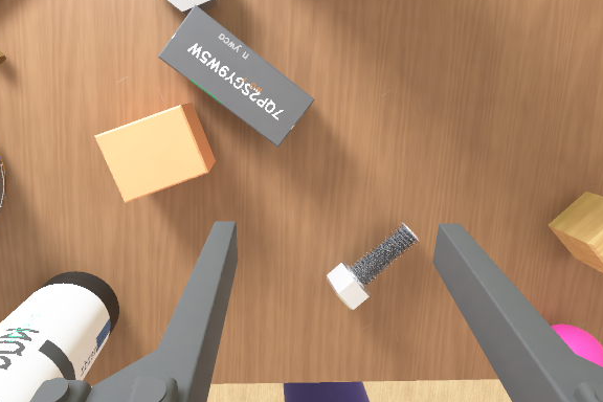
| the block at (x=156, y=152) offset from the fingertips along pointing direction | 3.2 in. |
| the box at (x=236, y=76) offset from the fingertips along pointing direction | 4.0 in. |
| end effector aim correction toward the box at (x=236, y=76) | Left by 1.7 in, then up by 1.3 in. |
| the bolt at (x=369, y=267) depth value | 8.9 in. |
